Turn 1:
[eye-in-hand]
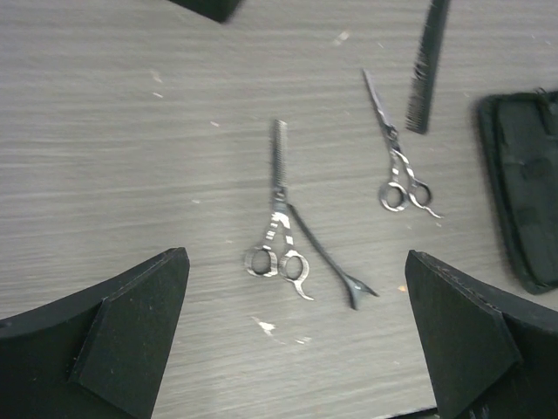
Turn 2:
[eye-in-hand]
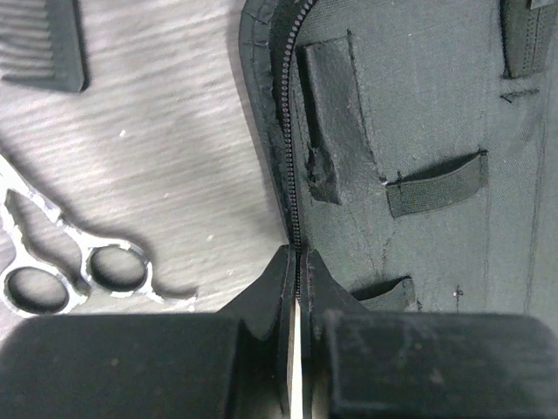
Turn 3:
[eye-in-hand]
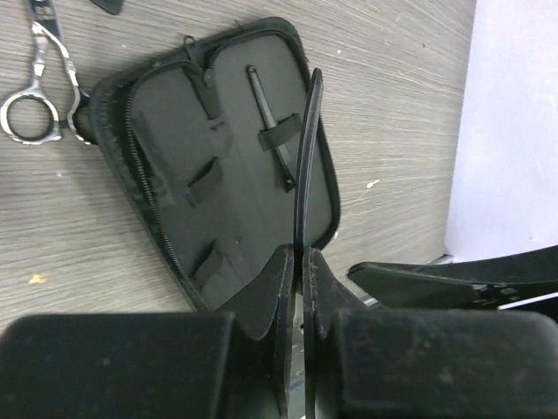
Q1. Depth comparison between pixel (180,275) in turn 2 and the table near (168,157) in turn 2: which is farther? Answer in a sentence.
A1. Pixel (180,275) in turn 2 is the more distant one.

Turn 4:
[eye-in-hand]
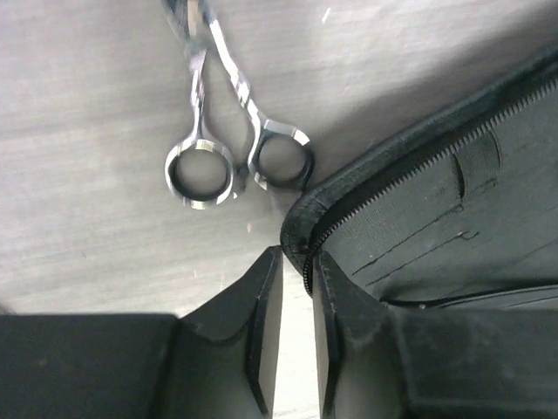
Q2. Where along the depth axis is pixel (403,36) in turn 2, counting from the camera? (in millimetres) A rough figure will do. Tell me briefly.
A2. Roughly 119 millimeters.

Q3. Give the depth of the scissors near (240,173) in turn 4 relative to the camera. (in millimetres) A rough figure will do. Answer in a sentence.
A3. It's roughly 148 millimeters from the lens.

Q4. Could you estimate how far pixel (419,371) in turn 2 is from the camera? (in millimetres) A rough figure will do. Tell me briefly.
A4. About 31 millimeters.

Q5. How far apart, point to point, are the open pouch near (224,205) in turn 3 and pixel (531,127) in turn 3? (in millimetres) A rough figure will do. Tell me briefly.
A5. Around 567 millimeters, point to point.

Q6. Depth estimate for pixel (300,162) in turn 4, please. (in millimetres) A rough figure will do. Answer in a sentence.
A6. Its depth is about 148 millimeters.

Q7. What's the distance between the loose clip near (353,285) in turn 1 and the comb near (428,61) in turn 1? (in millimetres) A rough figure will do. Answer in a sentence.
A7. I get 249 millimeters.

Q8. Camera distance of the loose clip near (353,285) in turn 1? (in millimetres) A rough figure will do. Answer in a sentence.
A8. The camera is 349 millimeters from the loose clip near (353,285) in turn 1.

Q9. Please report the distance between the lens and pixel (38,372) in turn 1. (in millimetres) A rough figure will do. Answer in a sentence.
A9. I'd say 68 millimeters.

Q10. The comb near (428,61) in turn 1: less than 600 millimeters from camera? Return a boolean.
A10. true

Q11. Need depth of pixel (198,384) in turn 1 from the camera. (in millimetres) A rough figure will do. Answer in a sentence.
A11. That's 323 millimeters.

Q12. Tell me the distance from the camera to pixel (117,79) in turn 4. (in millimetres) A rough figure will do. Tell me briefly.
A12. Roughly 125 millimeters.

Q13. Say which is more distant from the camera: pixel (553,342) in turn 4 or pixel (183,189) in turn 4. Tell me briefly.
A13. Pixel (183,189) in turn 4, by depth.

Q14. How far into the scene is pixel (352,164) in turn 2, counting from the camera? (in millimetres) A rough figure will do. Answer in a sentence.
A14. It's about 131 millimeters away.

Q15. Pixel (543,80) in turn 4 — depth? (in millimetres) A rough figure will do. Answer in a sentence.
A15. I'd estimate 129 millimeters.

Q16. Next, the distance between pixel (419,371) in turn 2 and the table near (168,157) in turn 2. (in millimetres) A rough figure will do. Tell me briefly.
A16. ~121 millimeters

